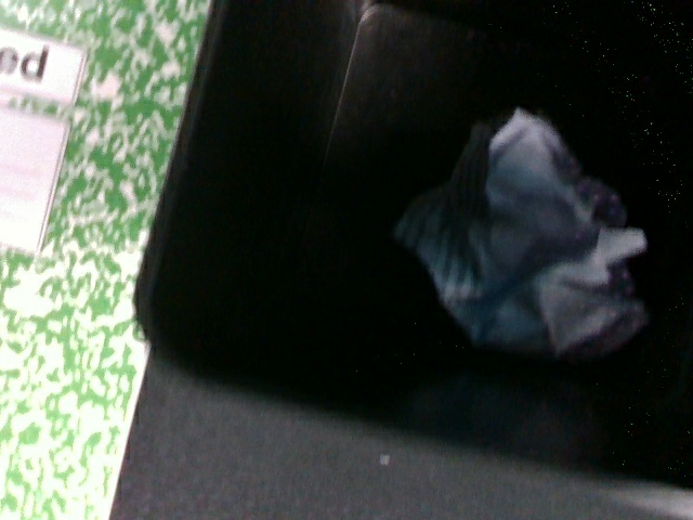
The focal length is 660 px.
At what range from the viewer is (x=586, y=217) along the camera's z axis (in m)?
0.137

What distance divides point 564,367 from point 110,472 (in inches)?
5.25

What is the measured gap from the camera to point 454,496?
0.201 metres

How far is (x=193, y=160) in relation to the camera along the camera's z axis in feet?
0.258

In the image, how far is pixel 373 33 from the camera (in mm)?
196

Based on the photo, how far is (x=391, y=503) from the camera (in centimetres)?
20.1

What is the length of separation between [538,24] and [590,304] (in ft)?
0.273

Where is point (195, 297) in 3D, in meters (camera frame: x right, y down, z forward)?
(-0.020, 0.005, 0.088)

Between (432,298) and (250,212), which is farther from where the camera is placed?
(432,298)

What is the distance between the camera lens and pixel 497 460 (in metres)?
0.072

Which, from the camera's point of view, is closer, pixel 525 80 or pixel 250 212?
pixel 250 212

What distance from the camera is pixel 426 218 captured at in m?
0.158

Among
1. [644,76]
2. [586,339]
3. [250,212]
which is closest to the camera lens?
[250,212]

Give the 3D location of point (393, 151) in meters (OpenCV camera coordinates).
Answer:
(0.014, -0.033, 0.196)

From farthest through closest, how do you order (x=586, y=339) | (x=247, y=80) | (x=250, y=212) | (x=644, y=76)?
(x=644, y=76) → (x=586, y=339) → (x=250, y=212) → (x=247, y=80)

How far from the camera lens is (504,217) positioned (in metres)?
0.141

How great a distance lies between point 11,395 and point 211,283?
133 mm

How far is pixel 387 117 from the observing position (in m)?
0.196

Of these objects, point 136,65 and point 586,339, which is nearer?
point 586,339

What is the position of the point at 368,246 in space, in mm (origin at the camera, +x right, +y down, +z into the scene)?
(6, -4, 197)

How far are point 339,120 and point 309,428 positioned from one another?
0.307ft

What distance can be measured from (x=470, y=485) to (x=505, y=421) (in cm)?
12.0
